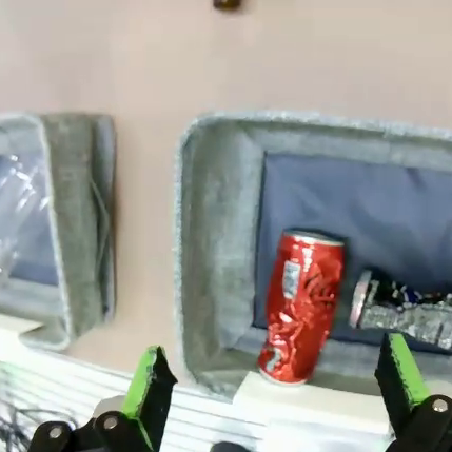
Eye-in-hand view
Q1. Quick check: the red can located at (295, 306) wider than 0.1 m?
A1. no

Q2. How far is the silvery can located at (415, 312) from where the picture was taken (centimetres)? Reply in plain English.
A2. In camera coordinates, the silvery can located at (415, 312) has a depth of 28.3 cm.

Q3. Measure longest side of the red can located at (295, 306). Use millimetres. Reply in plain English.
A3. The real-world length of the red can located at (295, 306) comes to approximately 124 mm.

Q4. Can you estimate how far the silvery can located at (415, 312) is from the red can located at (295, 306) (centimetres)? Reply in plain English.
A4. The 3D distance between the red can located at (295, 306) and the silvery can located at (415, 312) comes to 9.6 cm.

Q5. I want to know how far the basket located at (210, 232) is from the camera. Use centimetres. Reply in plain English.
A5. Looking through the camera, the basket located at (210, 232) is about 31.5 cm away.

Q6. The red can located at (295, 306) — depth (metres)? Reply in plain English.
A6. In this image, the depth of the red can located at (295, 306) is roughly 0.302 m.

